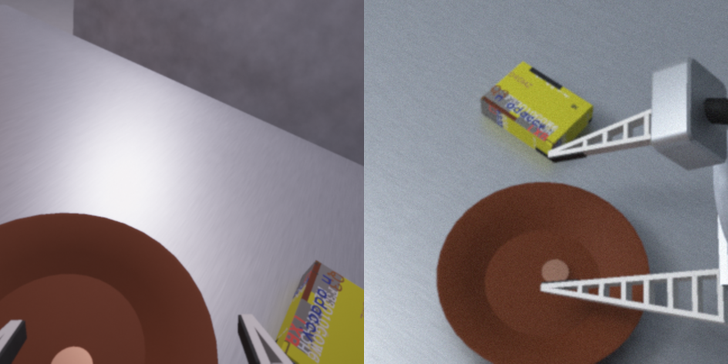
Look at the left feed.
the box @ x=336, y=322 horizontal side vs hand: right
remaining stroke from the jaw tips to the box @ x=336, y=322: 3.6 centimeters
